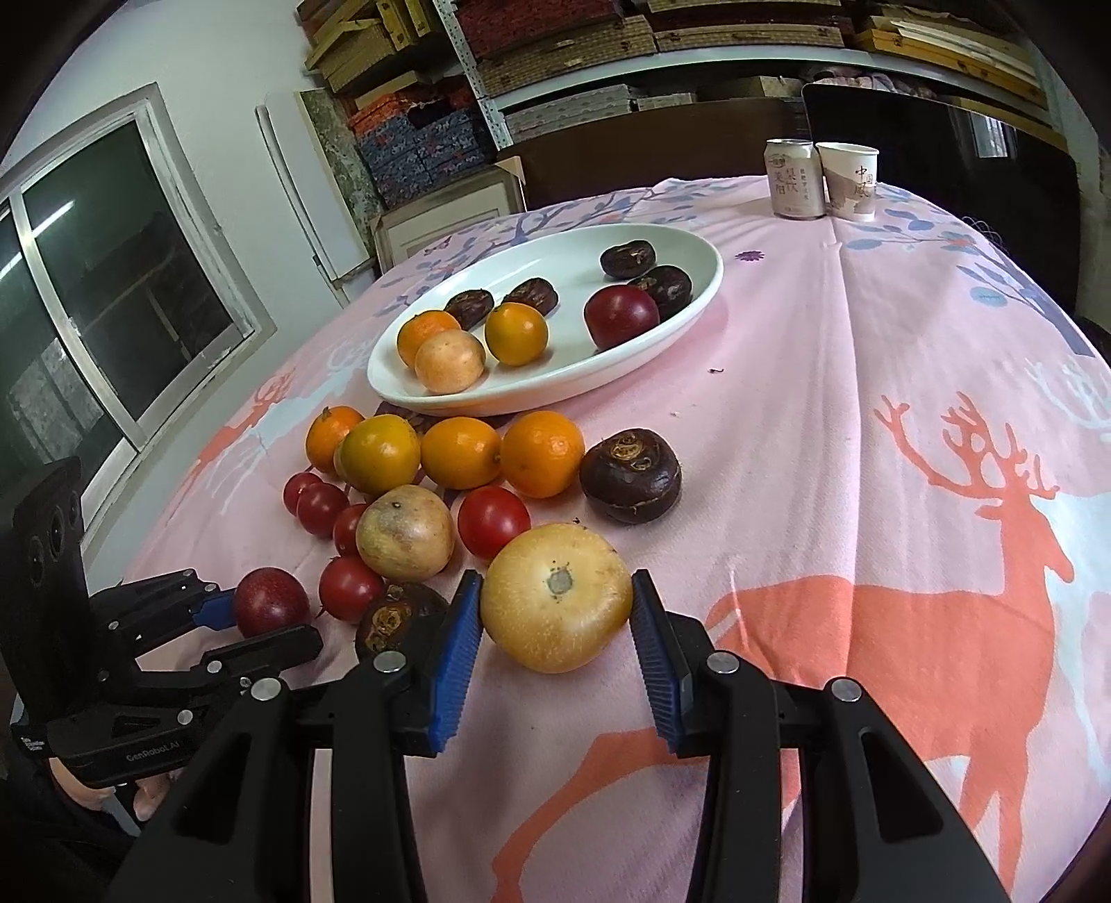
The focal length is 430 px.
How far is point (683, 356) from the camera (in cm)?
22.8
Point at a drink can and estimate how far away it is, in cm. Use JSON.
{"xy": [792, 161], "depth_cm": 30.3}
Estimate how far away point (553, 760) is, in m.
0.105
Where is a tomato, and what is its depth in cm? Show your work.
Pixel: (491, 515)
Opposite edges: (462, 541), (517, 496)
Size in pixels = sqrt((517 - 462)^2 + (541 - 496)^2) = 71 px
Physical size ≈ 2.7 cm
Distance from the camera = focal length * physical size / size in pixels = 430 * 2.7 / 71 = 16.4 cm
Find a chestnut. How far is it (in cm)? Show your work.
Pixel: (630, 474)
Opposite edges: (589, 499), (675, 456)
Size in pixels = sqrt((675 - 589)^2 + (499 - 456)^2) = 96 px
Physical size ≈ 3.7 cm
Distance from the camera = focal length * physical size / size in pixels = 430 * 3.7 / 96 = 16.6 cm
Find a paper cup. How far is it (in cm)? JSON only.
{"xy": [846, 164], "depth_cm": 27.1}
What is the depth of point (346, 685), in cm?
6.8
